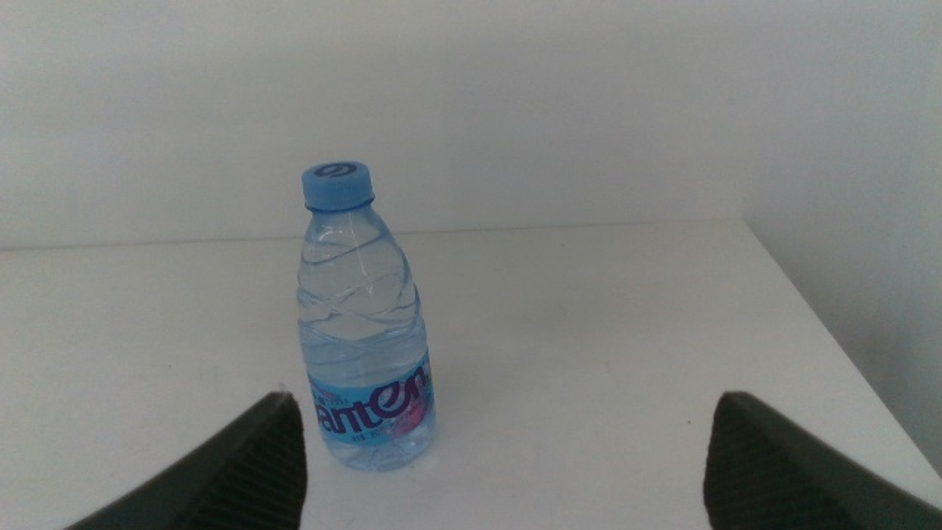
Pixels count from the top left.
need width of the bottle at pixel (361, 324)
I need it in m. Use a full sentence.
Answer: The physical width of the bottle at pixel (361, 324) comes out to 0.062 m.
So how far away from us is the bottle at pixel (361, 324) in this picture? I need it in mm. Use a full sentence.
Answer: The bottle at pixel (361, 324) lies at roughly 324 mm from the camera.
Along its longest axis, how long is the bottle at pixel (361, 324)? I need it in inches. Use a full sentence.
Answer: Physically, the bottle at pixel (361, 324) is about 6.5 in in length.
